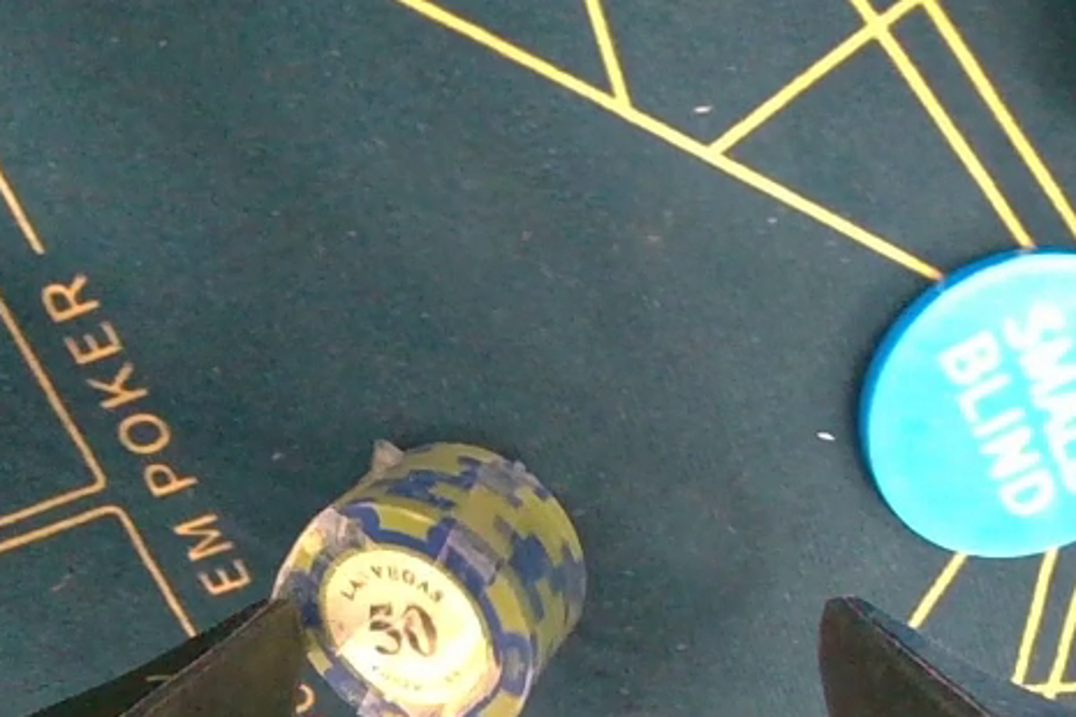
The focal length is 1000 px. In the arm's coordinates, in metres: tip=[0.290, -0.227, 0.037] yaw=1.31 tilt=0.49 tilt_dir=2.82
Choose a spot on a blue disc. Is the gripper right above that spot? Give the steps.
Blue disc: at (1028, 368)
Where the gripper would land: (566, 607)
Offset right in the picture ≈ 0.071 m
Offset up in the picture ≈ 0.032 m
Picture right, in the arm's axes = (cos(yaw), sin(yaw)) = (cos(1.31), sin(1.31)) = (0.258, 0.966)
Picture up, in the arm's axes = (-sin(yaw), cos(yaw)) = (-0.966, 0.258)
Move = offset right * picture right + offset up * picture up = 0.071 * (0.258, 0.966) + 0.032 * (-0.966, 0.258) = (-0.013, 0.077) m
Goal = tip + move = (0.290, -0.227) + (-0.013, 0.077) = (0.277, -0.150) m
Length of the move = sqrt((-0.013)^2 + 0.077^2) = 0.078 m
Lined up (within 0.02 m)? 0.078 >= 0.02, so no
